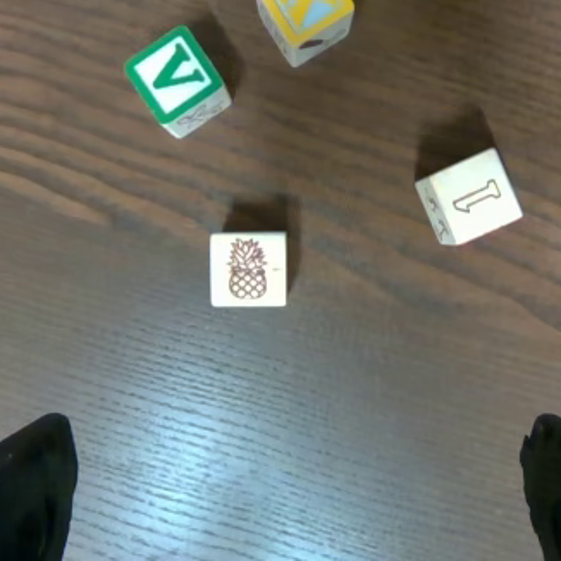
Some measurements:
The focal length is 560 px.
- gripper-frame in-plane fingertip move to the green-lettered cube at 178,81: Left 1.8 inches and up 1.4 inches.
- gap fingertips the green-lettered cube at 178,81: 6.6 inches.
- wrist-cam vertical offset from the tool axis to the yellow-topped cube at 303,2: Up 2.5 inches.
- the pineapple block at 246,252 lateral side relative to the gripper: Left.
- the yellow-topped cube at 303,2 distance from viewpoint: 8.7 inches.
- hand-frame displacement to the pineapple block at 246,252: Left 0.7 inches, down 1.0 inches and forward 5.1 inches.
